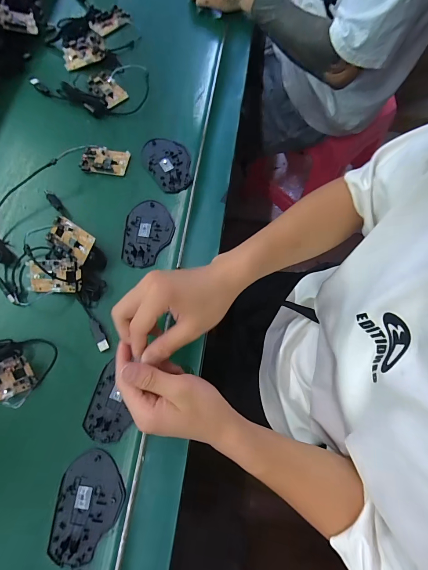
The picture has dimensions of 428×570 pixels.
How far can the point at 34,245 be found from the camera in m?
0.444

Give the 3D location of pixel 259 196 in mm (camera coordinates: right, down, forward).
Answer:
(181, -350, 1160)

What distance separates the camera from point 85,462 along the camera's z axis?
1.151 feet

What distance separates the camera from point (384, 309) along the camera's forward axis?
0.288m

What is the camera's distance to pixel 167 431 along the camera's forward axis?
280mm

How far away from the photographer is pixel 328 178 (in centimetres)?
108.4

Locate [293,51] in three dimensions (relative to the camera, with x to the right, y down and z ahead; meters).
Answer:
(0.160, -0.470, 0.593)

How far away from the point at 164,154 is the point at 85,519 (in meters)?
0.516

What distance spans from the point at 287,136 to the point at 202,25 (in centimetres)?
32.6

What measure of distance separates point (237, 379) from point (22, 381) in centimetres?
32.4

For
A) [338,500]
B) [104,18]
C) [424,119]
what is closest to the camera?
[338,500]

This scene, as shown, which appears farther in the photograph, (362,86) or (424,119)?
(424,119)

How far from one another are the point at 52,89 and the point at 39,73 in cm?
6.4

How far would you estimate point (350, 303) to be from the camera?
359 millimetres

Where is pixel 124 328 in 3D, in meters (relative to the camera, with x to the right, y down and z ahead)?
(-0.091, 0.044, 0.299)

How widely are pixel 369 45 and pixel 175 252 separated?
50.8cm

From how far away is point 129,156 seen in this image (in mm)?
499

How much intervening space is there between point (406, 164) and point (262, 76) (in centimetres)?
69.4

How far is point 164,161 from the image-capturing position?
19.18 inches

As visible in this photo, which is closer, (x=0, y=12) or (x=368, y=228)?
(x=368, y=228)

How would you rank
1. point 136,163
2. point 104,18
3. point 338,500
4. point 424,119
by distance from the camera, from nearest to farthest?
point 338,500 → point 136,163 → point 104,18 → point 424,119

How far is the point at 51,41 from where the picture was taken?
61.6 centimetres
